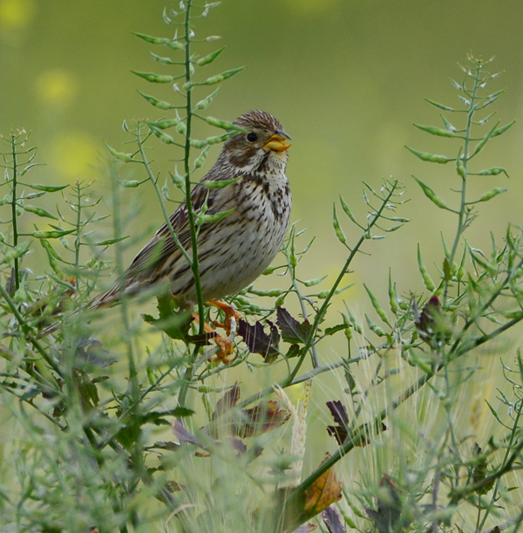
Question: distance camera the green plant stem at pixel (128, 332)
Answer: around 77.6 centimetres

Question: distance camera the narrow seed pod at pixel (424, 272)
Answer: around 97.1 centimetres

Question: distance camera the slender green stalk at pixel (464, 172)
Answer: around 83.5 centimetres

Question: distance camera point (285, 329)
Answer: around 97.7 centimetres

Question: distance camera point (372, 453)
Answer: around 86.4 centimetres

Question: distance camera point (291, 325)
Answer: around 97.6 centimetres

